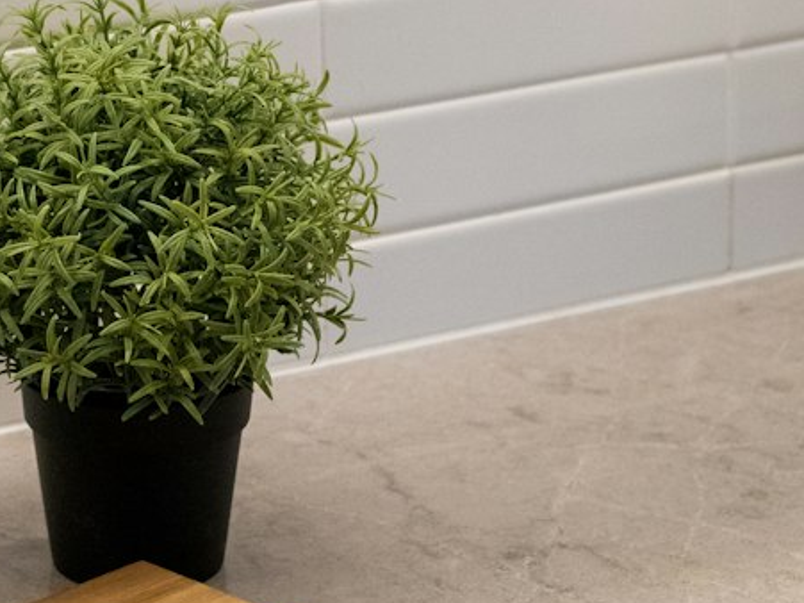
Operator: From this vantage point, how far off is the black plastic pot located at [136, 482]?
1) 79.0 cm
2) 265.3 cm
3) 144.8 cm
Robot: 3
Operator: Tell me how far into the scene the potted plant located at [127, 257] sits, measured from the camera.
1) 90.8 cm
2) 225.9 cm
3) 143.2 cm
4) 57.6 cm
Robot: 3
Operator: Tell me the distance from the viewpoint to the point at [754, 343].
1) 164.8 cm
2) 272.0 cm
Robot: 1
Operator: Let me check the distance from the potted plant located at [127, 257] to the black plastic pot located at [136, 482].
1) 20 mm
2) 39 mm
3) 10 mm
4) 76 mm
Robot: 4
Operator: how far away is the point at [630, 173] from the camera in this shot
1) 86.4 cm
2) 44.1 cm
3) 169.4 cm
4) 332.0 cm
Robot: 3
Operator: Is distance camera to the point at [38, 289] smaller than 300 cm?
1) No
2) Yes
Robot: 2
